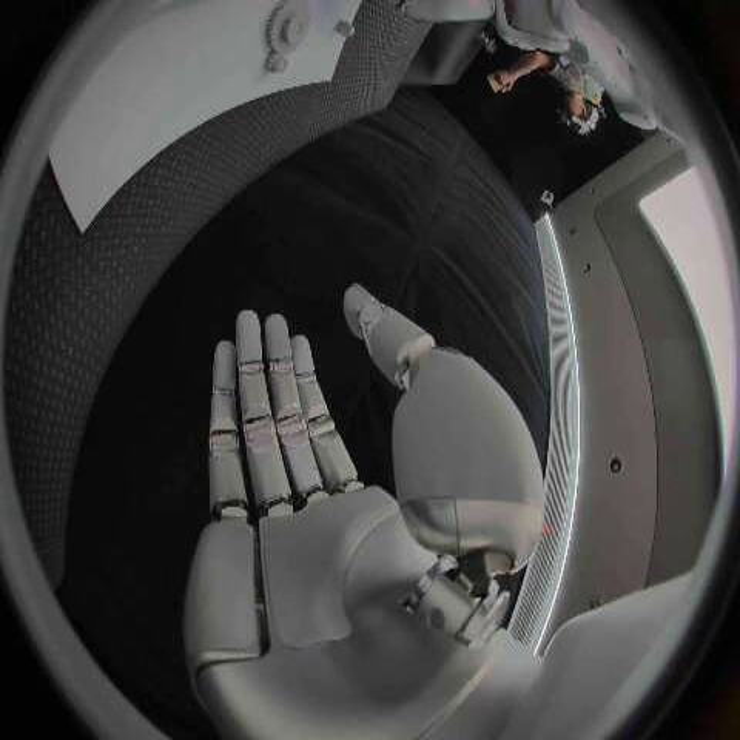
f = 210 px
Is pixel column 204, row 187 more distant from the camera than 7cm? Yes
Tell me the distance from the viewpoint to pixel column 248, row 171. Roughly 23.5cm from the viewpoint.
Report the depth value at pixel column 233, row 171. Maybe 20.7cm.
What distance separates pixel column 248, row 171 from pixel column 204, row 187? About 8.9cm.
